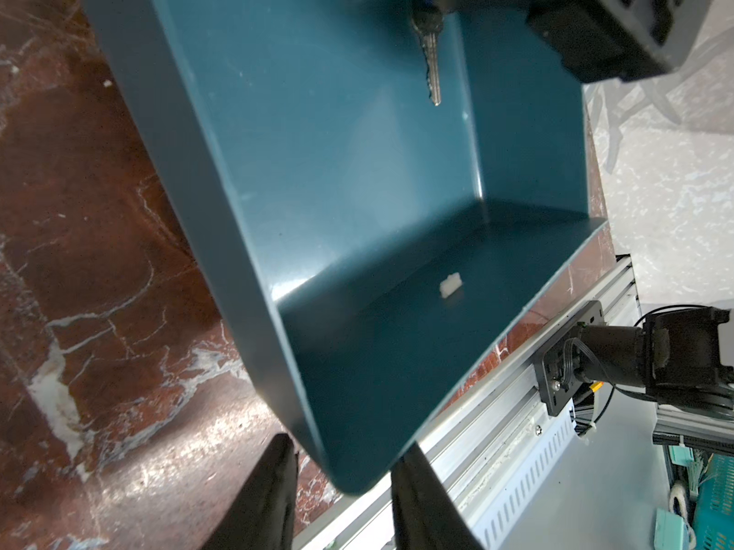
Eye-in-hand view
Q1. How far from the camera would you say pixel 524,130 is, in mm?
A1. 188 millimeters

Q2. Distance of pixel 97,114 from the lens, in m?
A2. 0.131 meters

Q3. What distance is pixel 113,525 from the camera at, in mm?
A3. 124 millimeters

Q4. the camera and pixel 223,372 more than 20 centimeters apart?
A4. no

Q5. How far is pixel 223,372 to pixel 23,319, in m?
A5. 0.082 meters

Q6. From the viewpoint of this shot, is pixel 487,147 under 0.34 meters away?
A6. yes

